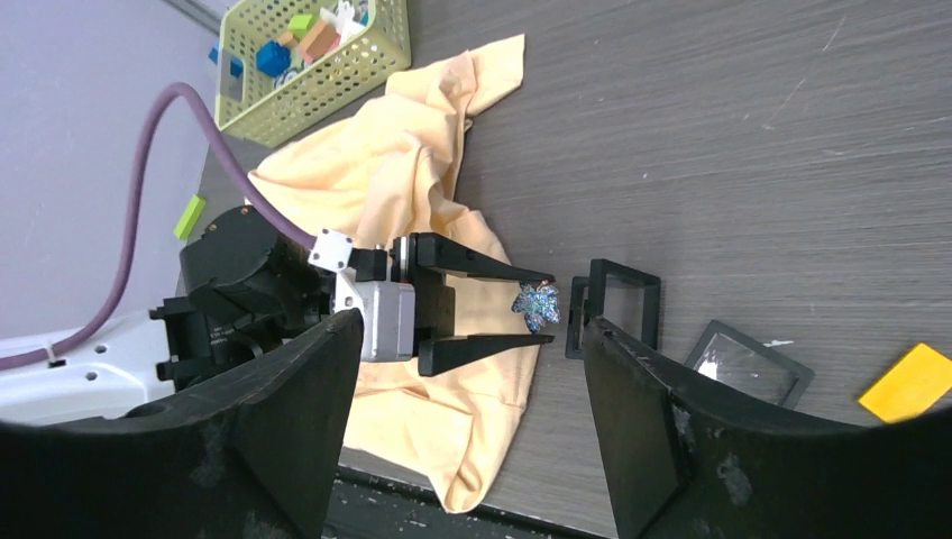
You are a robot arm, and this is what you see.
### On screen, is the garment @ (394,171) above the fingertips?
yes

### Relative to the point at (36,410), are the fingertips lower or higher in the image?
higher

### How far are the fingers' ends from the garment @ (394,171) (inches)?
roughly 12.5 inches

